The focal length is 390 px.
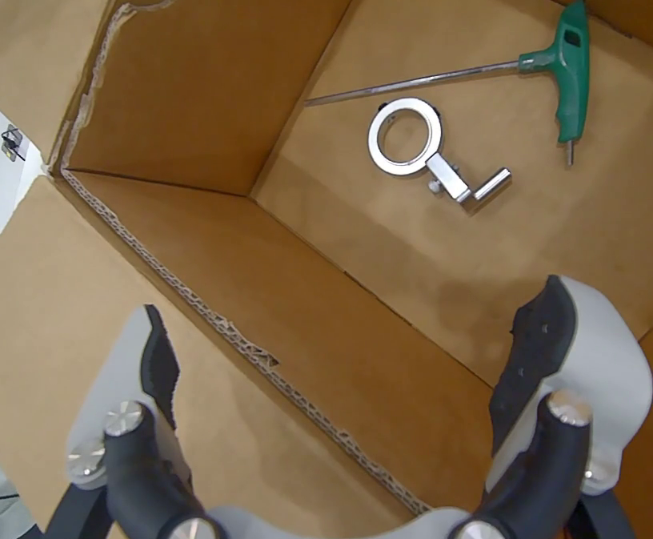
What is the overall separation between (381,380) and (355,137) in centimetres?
17.9

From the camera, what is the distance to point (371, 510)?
13.0 cm

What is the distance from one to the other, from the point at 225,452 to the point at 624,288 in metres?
0.236

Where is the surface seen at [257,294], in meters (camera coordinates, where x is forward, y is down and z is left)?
(0.203, 0.013, 0.037)

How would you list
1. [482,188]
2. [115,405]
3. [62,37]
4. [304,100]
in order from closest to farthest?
[115,405]
[62,37]
[482,188]
[304,100]

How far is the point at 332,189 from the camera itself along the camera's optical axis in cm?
29.3

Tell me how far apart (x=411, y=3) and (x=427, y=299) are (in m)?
0.205

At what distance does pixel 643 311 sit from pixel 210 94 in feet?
0.967

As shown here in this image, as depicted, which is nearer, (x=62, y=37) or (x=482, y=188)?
(x=62, y=37)

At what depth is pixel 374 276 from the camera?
0.928 ft

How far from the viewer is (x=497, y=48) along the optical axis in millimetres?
233

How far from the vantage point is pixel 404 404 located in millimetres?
183

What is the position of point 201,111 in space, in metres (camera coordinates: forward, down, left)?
(0.242, -0.098, 0.078)

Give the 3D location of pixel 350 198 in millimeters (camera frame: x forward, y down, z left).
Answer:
(287, -54, -16)

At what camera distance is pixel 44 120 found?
0.193 metres

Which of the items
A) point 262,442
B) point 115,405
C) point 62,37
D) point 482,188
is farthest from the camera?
point 482,188

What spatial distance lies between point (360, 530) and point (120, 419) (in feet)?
0.313

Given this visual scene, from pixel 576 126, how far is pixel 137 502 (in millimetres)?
260

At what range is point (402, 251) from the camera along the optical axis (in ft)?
0.893

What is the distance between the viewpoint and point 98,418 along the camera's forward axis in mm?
86

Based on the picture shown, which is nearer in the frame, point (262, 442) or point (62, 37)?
point (262, 442)

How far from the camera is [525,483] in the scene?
6.2 cm
